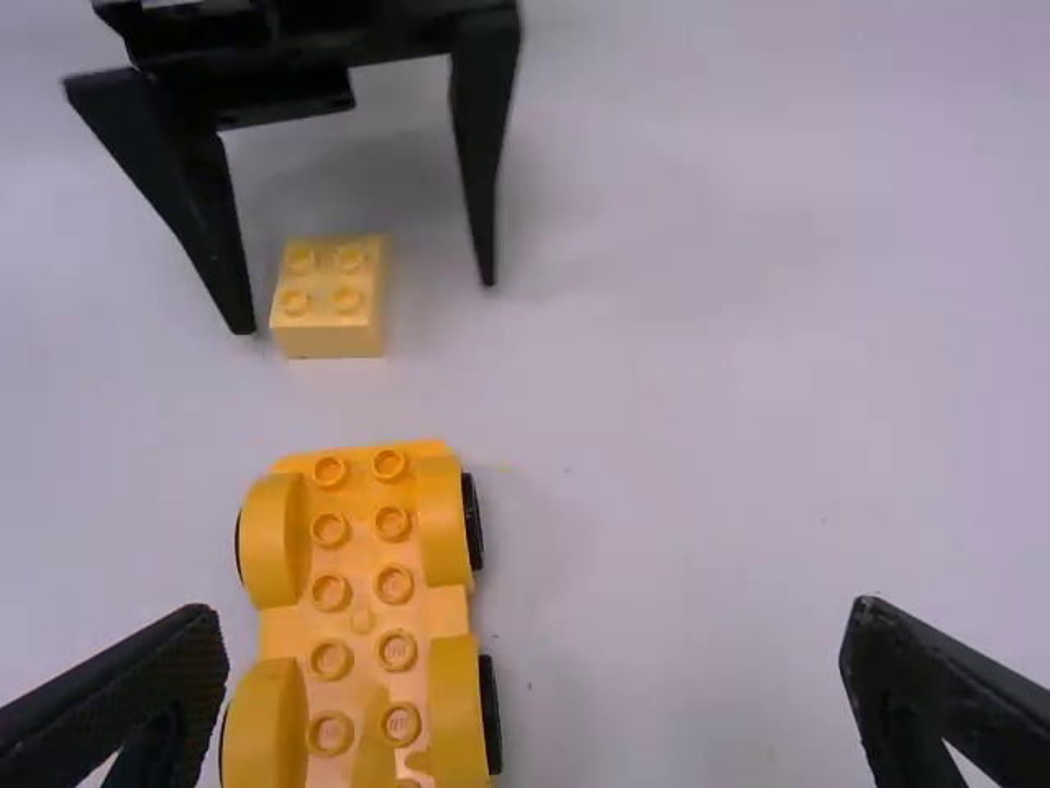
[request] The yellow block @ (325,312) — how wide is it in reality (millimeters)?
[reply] The real width of the yellow block @ (325,312) is roughly 34 millimeters.
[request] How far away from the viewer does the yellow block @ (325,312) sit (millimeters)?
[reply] In camera coordinates, the yellow block @ (325,312) has a depth of 204 millimeters.
